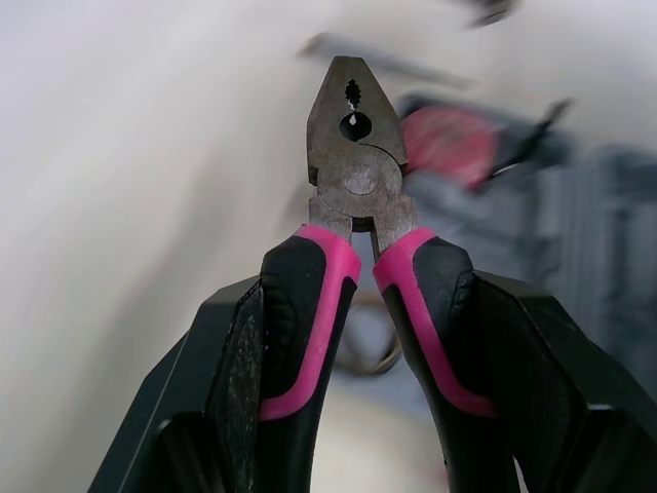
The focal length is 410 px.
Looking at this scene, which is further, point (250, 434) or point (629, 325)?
point (629, 325)

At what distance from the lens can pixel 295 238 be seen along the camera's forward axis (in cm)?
9.9

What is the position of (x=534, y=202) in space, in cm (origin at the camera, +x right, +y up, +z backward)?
(12.1, 2.9, -23.9)

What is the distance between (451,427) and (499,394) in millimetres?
11

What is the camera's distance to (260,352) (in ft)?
0.26

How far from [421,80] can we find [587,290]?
0.18 metres

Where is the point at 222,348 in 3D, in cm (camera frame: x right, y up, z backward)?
(-1.7, -1.5, -6.2)

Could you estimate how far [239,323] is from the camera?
7.0 cm

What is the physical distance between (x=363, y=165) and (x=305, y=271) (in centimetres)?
3.9

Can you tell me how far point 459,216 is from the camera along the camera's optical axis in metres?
0.24

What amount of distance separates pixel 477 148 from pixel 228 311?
0.22m

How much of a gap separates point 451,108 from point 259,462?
9.81 inches

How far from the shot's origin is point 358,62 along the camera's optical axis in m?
0.13

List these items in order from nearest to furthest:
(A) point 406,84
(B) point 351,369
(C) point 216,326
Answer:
(C) point 216,326
(B) point 351,369
(A) point 406,84

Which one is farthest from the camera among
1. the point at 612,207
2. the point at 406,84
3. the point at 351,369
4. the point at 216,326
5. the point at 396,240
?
the point at 406,84

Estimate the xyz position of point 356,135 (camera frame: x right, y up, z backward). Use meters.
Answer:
(0.007, 0.035, -0.123)

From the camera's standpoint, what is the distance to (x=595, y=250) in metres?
0.22

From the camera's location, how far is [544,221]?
0.756ft

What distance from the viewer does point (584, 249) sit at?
0.715 feet

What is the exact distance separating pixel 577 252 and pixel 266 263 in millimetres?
193

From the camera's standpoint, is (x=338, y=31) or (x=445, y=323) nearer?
(x=445, y=323)

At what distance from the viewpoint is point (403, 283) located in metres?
0.09

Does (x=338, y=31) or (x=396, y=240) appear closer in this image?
(x=396, y=240)
